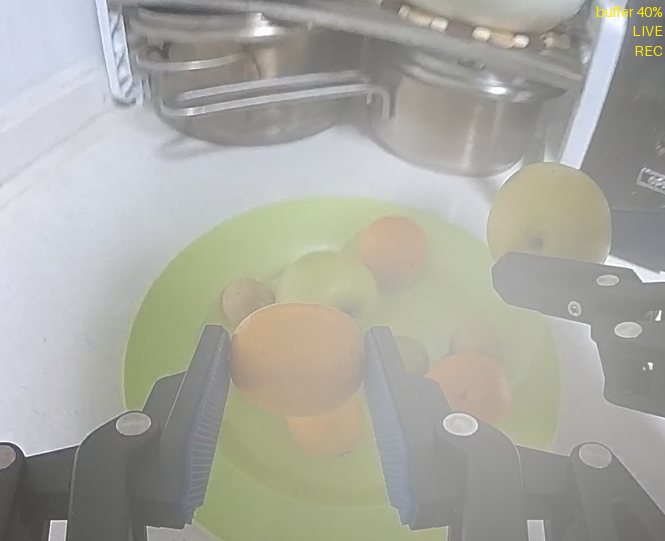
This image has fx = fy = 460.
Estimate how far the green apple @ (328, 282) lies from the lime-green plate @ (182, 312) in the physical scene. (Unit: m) 0.08 m.
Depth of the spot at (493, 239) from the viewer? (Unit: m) 0.16 m.
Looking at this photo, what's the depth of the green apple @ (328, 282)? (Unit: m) 0.21 m.
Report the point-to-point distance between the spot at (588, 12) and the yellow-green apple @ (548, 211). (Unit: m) 0.18 m.
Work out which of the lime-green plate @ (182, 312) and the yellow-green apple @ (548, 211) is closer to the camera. The yellow-green apple.
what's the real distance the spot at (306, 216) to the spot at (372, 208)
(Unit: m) 0.04 m.
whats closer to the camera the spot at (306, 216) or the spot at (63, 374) The spot at (63, 374).
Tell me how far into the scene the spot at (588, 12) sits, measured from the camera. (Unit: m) 0.22 m.
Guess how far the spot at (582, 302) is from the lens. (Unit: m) 0.12 m.
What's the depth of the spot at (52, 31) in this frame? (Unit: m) 0.31 m.
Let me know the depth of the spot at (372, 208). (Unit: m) 0.29 m.
